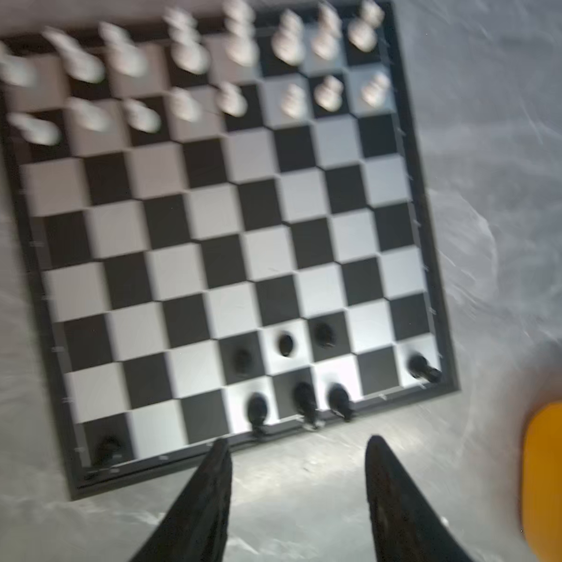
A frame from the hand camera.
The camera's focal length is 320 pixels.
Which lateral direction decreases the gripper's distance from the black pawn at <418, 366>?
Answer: right
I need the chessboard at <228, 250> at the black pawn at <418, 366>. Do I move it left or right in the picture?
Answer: right
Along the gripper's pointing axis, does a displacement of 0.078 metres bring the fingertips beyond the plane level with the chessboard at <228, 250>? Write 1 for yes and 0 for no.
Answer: 0
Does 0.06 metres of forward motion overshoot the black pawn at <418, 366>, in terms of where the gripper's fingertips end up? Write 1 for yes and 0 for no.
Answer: 0
